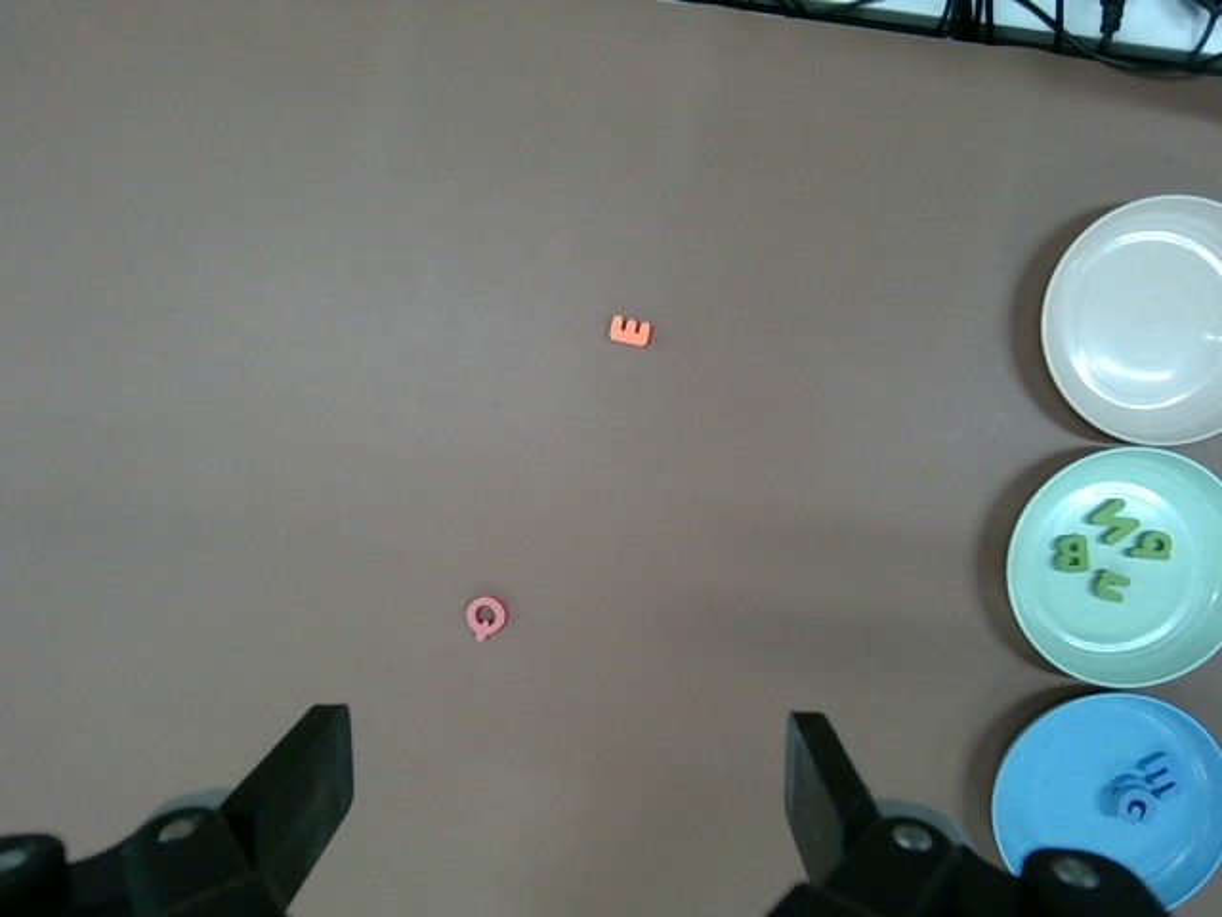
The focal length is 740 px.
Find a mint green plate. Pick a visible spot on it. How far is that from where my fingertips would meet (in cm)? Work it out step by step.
Where the fingertips would meet: pixel (570, 746), depth ≈ 16.4 cm
Mint green plate: pixel (1114, 564), depth ≈ 61.6 cm
Forward = object depth − fingertip depth = 61.6 − 16.4 = 45.2 cm
Right of the fingertips ≈ 42.8 cm
Down from the fingertips ≈ 2.0 cm
Distance = √(forward² + right² + down²) = √(45.2² + 42.8² + 2.0²) = 62.3 cm
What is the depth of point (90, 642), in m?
0.651
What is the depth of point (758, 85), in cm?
60.7
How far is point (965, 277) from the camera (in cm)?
61.2
